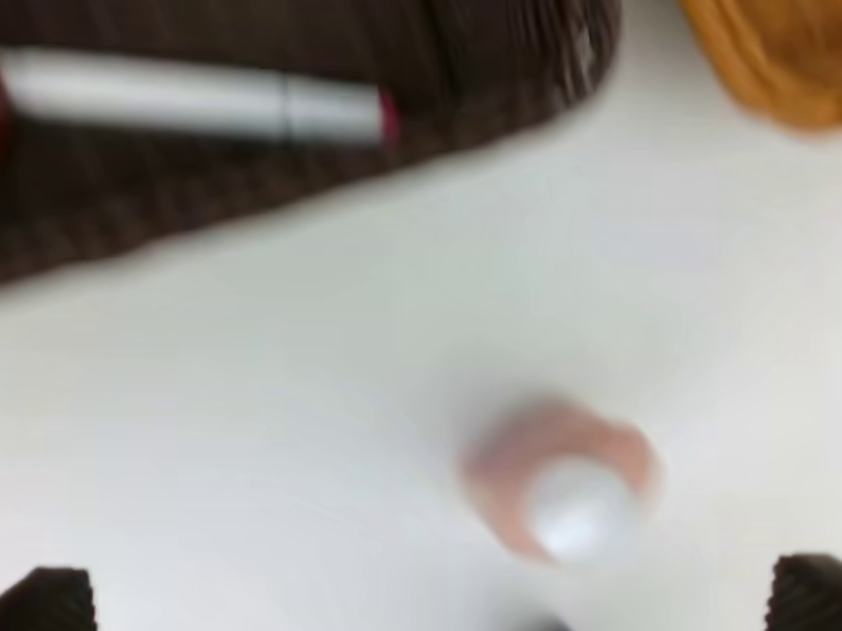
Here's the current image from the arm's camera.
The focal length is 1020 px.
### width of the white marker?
2.3 cm

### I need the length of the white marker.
12.9 cm

